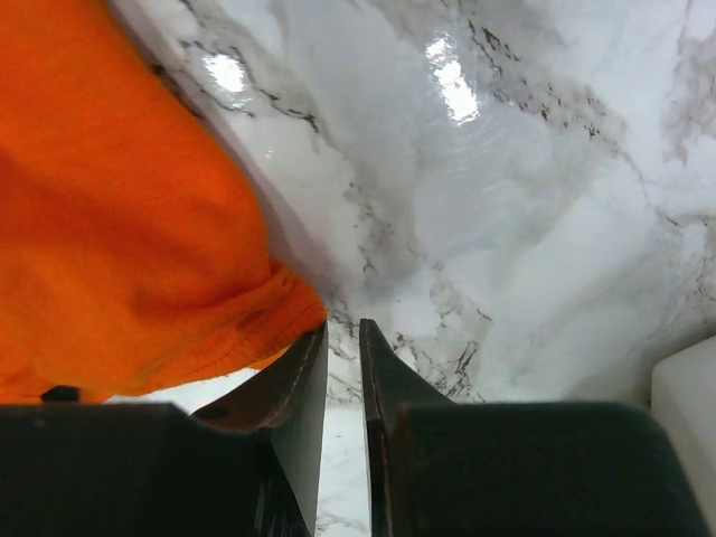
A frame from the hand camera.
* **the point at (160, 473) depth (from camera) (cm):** 3.4
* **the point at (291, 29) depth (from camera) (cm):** 10.0
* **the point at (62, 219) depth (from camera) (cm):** 11.0
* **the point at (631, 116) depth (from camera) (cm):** 11.5
